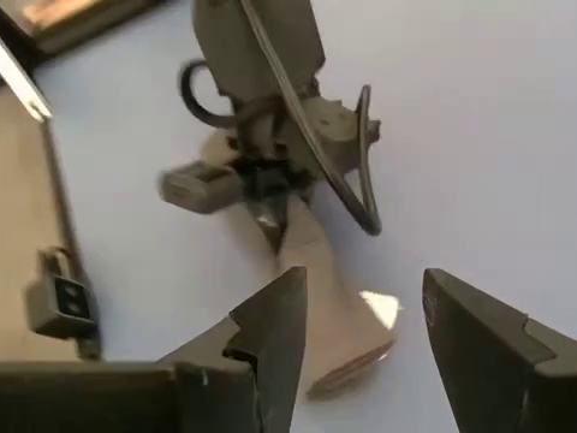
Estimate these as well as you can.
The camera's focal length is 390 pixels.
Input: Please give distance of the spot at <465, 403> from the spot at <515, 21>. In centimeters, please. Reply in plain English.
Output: Roughly 54.3 cm in a straight line.
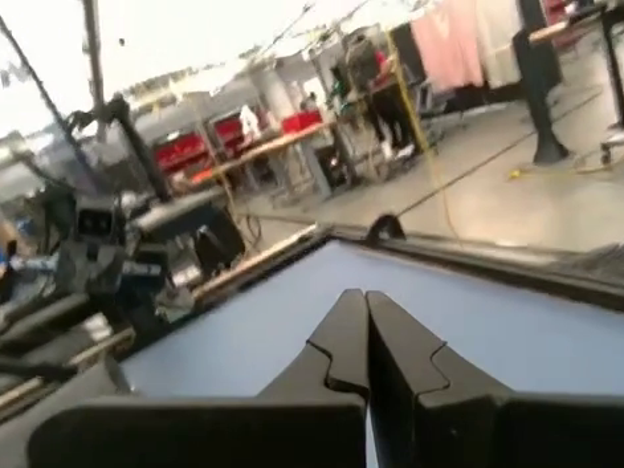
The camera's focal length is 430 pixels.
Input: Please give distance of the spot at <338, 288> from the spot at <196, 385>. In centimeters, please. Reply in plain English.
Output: Roughly 23.4 cm in a straight line.
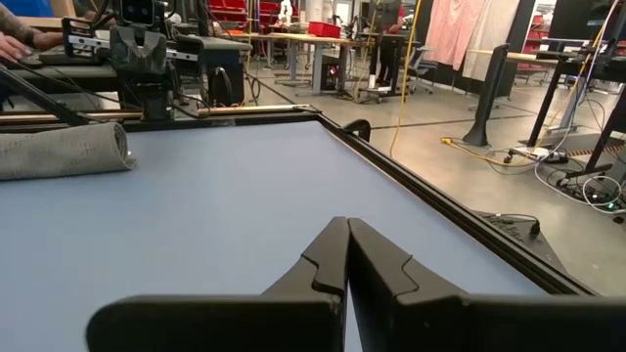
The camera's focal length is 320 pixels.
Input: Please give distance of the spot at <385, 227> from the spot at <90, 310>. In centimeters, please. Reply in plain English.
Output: Roughly 30.8 cm in a straight line.
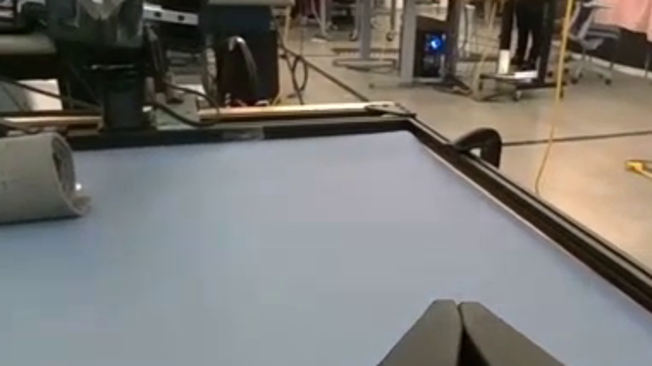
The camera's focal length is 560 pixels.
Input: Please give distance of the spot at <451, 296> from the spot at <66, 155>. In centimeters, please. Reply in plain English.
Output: Roughly 37.1 cm in a straight line.
